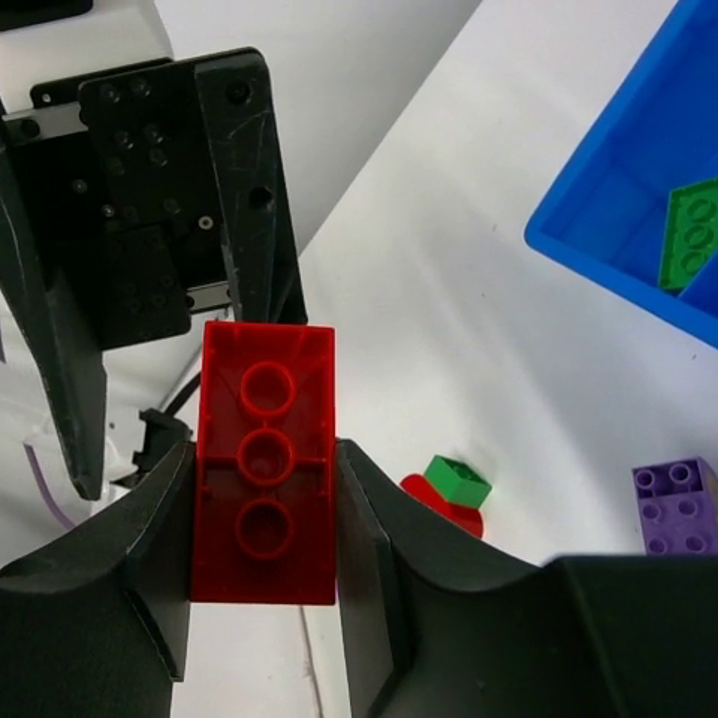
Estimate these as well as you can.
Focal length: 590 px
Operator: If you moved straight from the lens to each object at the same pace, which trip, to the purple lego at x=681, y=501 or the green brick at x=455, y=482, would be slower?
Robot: the green brick
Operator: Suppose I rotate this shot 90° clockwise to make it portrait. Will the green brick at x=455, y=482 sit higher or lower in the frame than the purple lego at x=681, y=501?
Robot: higher
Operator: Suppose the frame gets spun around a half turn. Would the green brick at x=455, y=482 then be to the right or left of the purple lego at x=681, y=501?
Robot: right
